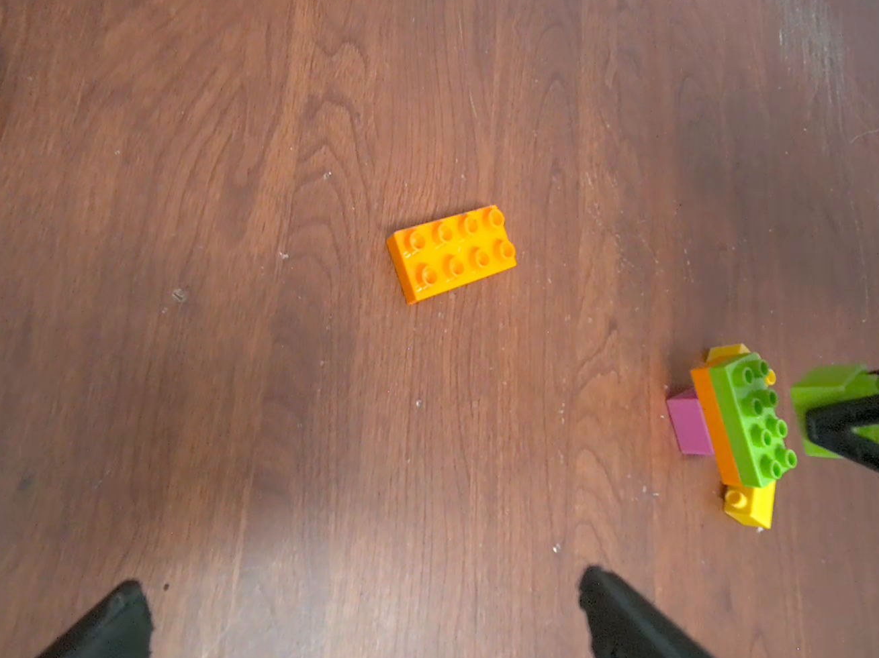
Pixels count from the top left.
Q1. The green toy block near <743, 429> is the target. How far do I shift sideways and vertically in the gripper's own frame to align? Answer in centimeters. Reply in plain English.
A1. The in-plane displacement from the gripper axis to the green toy block near <743, 429> amounts to 21.1 centimetres to the right and 7.3 centimetres down.

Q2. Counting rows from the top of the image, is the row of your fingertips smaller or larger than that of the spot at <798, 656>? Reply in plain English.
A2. The row number is smaller for the fingertips.

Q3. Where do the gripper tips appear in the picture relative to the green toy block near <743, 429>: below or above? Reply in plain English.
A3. In the picture, the gripper tips are below the green toy block near <743, 429>.

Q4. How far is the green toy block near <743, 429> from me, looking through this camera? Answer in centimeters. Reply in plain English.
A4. The green toy block near <743, 429> sits 25.6 centimetres from the camera.

